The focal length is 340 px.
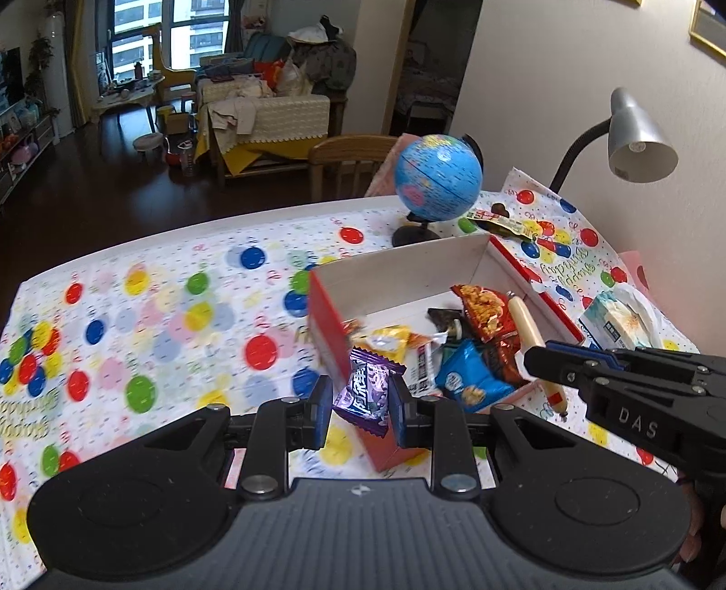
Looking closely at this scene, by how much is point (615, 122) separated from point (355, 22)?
71.20 inches

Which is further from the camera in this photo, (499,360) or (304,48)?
(304,48)

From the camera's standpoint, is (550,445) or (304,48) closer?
(550,445)

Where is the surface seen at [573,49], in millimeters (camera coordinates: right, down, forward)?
(597, -705, 603)

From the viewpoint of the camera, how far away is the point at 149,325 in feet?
1.329

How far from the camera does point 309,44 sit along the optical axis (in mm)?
1622

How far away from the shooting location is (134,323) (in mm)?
402

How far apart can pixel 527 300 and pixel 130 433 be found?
53.3cm

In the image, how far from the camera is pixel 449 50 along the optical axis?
3075mm

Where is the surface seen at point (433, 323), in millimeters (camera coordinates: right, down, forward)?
(106, 30, 480)

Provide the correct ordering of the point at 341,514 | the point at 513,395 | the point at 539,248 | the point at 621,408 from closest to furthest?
the point at 341,514 < the point at 621,408 < the point at 513,395 < the point at 539,248

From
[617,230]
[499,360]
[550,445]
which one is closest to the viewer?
[550,445]

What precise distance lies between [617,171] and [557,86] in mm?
485

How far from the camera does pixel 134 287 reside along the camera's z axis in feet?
1.458

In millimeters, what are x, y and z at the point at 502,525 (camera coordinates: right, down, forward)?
(25, 38, 45)

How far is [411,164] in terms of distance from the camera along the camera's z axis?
45.8 cm

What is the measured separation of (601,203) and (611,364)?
822 mm

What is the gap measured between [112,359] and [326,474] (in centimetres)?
31.2

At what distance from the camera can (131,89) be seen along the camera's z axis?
2296 millimetres

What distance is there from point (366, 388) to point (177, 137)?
293.0 cm

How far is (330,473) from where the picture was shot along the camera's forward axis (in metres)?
0.322

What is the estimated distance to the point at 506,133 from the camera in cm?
94.7

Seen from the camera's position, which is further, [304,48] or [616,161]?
[304,48]
